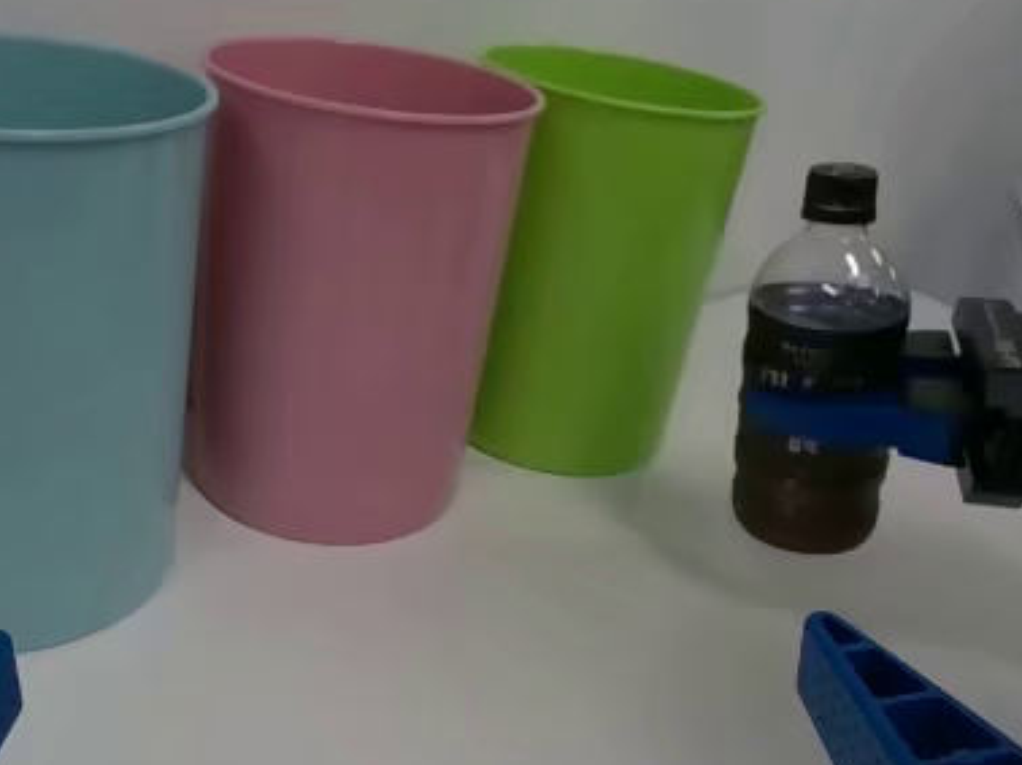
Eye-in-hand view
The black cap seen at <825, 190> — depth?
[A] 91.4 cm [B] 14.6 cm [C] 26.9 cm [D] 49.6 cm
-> [D]
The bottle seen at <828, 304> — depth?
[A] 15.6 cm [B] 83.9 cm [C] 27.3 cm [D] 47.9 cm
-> [D]
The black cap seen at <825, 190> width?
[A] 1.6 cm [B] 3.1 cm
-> [B]
